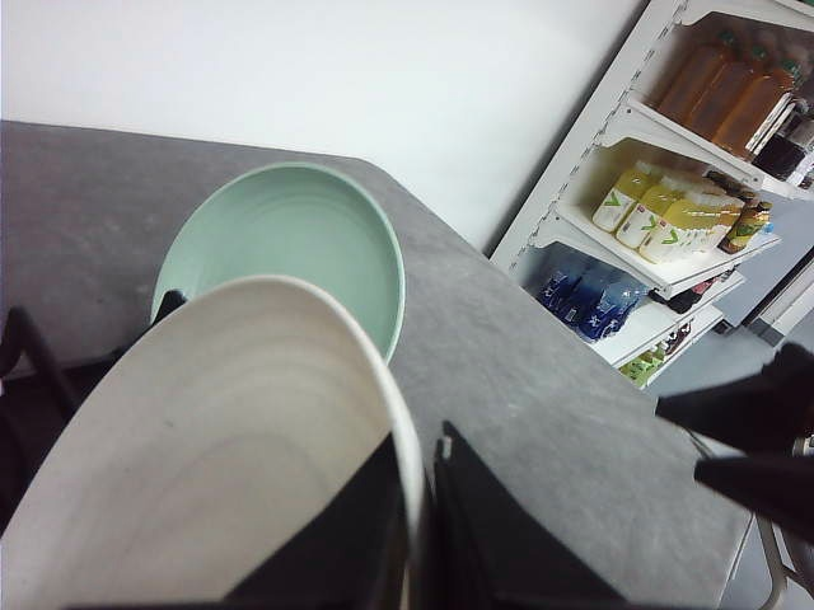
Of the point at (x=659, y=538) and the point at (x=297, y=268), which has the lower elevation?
point at (x=659, y=538)
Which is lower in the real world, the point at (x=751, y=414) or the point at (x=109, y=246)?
point at (x=109, y=246)
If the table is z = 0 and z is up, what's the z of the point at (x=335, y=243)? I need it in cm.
14.8
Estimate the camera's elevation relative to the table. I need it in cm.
33.2
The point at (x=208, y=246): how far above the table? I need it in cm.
8.8
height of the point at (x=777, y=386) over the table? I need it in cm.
25.1
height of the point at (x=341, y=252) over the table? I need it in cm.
14.6
